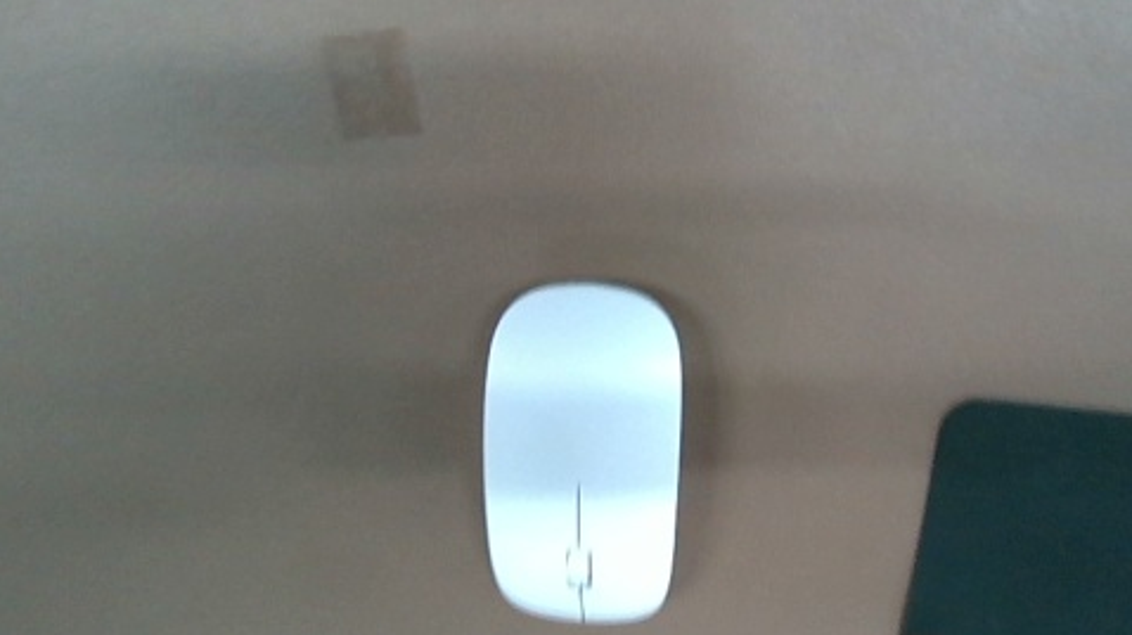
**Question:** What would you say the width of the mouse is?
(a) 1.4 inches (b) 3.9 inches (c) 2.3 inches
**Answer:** (c) 2.3 inches

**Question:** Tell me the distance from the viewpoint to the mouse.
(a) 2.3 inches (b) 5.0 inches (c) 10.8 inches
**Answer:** (c) 10.8 inches

